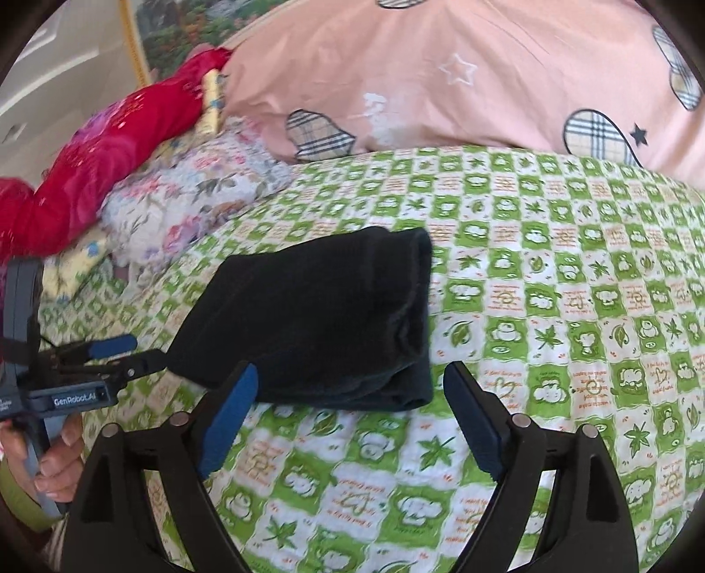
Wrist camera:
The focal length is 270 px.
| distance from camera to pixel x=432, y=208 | 32.9cm |
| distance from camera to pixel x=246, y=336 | 19.5cm |
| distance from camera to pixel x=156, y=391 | 24.0cm |
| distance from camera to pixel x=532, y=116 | 29.4cm |
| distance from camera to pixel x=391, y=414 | 18.0cm |
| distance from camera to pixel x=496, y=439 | 6.4cm |
